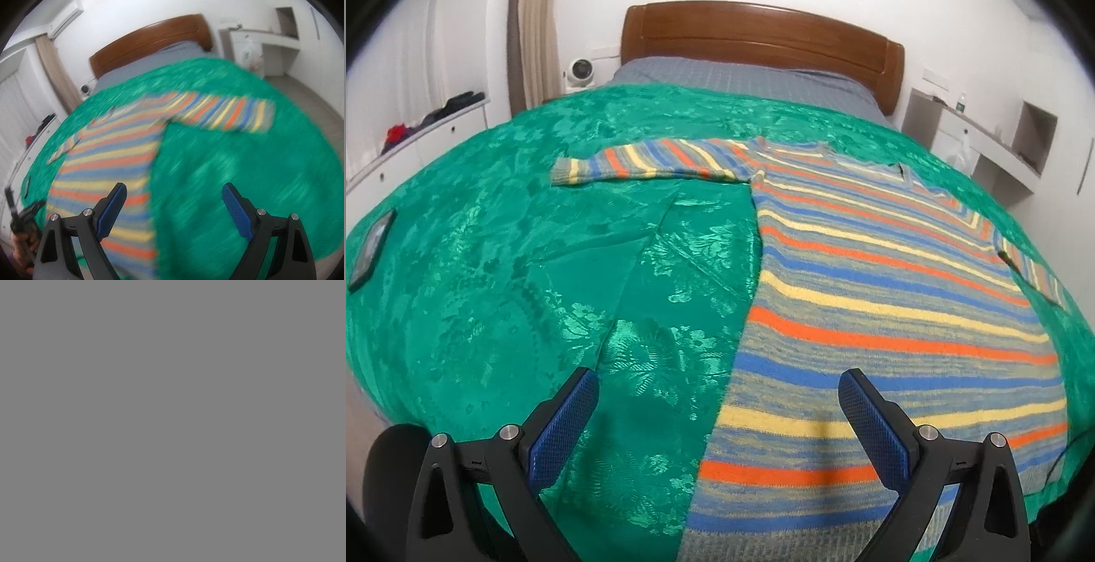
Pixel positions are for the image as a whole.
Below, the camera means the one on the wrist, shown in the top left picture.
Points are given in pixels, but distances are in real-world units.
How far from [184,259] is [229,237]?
0.056m

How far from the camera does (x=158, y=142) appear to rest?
0.821ft

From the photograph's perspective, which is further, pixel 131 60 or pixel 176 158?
pixel 131 60

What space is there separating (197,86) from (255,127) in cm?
26.3

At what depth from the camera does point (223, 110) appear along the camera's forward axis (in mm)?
265

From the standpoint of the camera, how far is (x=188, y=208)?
0.151 m

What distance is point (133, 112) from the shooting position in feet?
1.269

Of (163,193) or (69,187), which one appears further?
(69,187)

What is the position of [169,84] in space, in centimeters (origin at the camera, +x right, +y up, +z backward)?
(-1.5, 25.2, -48.3)

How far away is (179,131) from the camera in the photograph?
26.4cm

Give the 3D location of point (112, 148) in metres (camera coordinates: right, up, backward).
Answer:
(-0.140, 0.001, -0.286)

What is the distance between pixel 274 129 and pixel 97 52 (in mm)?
2337

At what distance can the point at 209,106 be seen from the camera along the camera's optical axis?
29.0 cm

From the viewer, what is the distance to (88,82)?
5.936ft

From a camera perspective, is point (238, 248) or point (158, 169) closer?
point (238, 248)

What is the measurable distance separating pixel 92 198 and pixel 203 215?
0.193m

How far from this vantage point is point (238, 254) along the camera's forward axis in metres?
0.093
